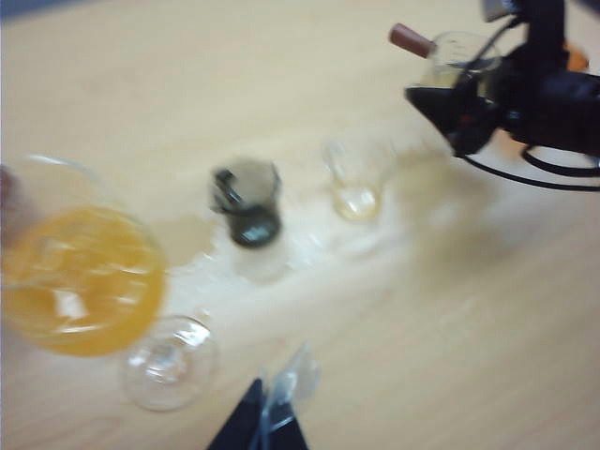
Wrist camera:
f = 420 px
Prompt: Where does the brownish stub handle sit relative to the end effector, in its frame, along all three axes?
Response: To get to the brownish stub handle: 9.3 cm to the right, 4.1 cm up and 36.3 cm forward.

